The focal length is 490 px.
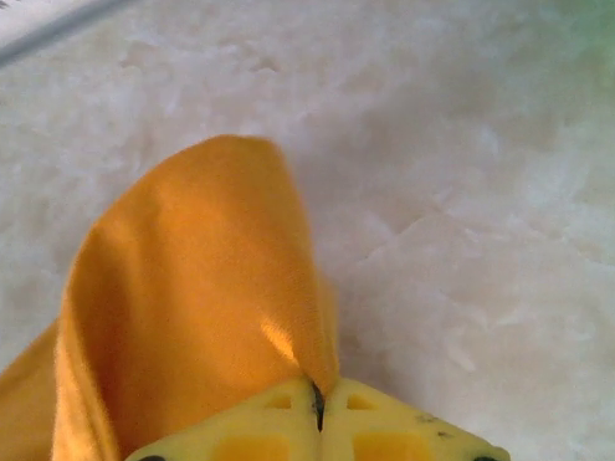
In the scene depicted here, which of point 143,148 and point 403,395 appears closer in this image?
point 403,395

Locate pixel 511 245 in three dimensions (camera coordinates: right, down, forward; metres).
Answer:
(0.115, 0.008, 0.273)

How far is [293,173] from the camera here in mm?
351

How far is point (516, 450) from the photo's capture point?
256mm

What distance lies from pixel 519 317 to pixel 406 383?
0.248ft

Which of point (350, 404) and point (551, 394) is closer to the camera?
point (350, 404)

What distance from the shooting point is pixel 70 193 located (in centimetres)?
47.0

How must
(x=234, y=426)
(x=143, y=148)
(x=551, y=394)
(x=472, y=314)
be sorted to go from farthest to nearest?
1. (x=143, y=148)
2. (x=472, y=314)
3. (x=551, y=394)
4. (x=234, y=426)

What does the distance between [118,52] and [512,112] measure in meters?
0.37

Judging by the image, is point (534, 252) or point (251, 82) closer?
point (534, 252)

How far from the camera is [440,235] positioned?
0.29m

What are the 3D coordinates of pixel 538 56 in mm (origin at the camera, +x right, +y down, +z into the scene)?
(137, -103, 282)

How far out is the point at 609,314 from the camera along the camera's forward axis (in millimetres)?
245

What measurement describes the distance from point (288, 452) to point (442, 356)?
233mm

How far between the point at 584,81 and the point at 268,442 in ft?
0.92

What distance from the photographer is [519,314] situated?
10.45 inches

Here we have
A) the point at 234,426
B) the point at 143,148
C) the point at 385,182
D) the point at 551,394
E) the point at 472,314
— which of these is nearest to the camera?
the point at 234,426

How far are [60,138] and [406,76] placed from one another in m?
0.36

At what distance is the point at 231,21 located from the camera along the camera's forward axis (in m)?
0.41

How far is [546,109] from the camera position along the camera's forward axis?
10.85 inches

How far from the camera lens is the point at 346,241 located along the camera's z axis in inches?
12.72

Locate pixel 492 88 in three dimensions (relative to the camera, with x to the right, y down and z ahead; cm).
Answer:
(11.3, -8.6, 29.2)

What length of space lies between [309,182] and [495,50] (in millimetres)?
146
